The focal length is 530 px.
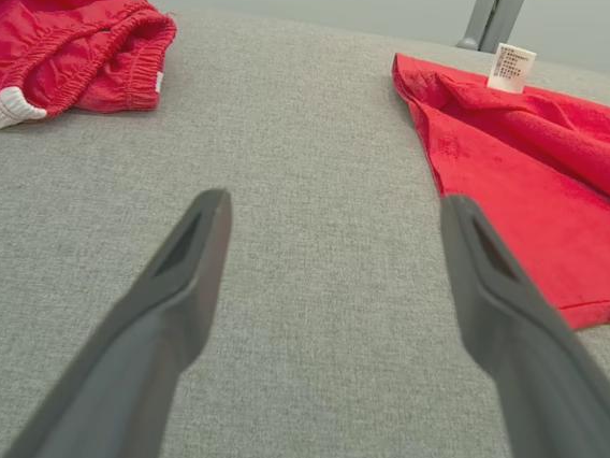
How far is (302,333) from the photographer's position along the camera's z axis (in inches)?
9.63

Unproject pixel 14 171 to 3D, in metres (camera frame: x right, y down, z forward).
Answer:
(-0.158, -0.031, 0.287)

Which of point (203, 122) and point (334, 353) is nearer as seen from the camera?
point (334, 353)

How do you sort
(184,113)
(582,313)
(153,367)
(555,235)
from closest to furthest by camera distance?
(153,367)
(582,313)
(555,235)
(184,113)

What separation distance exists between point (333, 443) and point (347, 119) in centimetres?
21.7

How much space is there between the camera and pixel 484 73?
1.523 feet

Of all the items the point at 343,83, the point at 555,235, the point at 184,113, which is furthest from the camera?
the point at 343,83

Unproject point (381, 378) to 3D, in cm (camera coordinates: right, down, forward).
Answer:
(3.4, 6.6, 23.7)

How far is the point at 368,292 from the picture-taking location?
0.866 ft

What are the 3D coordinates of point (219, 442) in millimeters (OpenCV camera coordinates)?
(-33, 83, 213)

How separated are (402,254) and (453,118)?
124 millimetres

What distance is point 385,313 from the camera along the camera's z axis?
25.7 cm

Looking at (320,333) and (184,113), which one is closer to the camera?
(320,333)

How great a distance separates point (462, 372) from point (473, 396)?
0.036 feet

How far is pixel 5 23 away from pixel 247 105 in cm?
16.3

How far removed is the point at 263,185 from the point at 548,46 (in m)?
0.774

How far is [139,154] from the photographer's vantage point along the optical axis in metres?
0.308

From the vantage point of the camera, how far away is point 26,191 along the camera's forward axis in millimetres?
278

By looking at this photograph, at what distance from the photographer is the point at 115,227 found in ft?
0.884

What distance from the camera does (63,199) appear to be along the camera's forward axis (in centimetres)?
27.7

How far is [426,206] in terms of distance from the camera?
310 mm

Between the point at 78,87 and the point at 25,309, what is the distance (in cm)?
14.6
